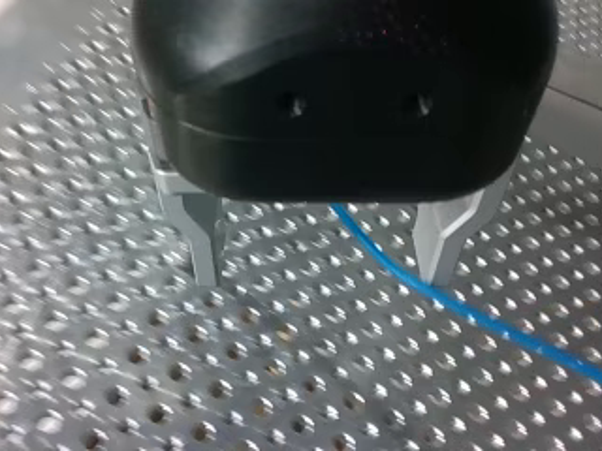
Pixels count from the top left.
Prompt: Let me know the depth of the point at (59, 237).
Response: 10.9 inches

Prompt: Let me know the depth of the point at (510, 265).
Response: 13.3 inches

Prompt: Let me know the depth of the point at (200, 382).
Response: 10.1 inches

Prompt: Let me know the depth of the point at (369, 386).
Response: 10.8 inches

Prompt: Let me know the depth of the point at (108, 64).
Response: 13.8 inches

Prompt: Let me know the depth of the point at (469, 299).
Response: 12.5 inches

